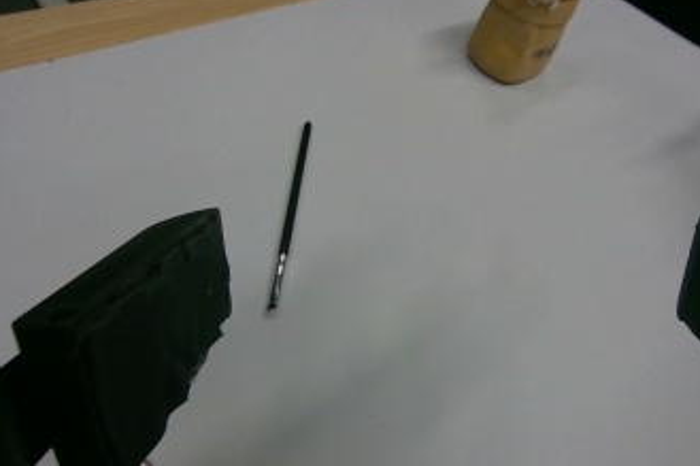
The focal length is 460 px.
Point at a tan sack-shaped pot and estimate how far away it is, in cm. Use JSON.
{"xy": [518, 30], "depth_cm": 38.3}
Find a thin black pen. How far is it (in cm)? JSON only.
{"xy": [305, 130], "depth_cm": 32.6}
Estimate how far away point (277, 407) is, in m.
0.214
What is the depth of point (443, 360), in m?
0.247
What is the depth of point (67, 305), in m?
0.056
